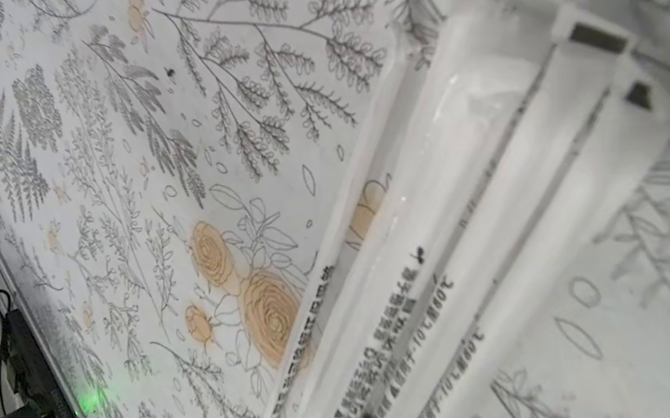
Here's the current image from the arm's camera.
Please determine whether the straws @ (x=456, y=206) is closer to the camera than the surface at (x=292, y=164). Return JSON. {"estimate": true}
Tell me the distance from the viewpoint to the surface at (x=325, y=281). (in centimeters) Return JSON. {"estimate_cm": 19.0}
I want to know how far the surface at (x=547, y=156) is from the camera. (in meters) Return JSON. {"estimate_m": 0.133}
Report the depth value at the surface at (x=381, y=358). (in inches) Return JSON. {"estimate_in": 7.1}
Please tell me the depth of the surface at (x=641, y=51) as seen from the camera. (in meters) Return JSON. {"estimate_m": 0.117}
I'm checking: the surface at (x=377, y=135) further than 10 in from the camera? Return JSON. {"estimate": false}
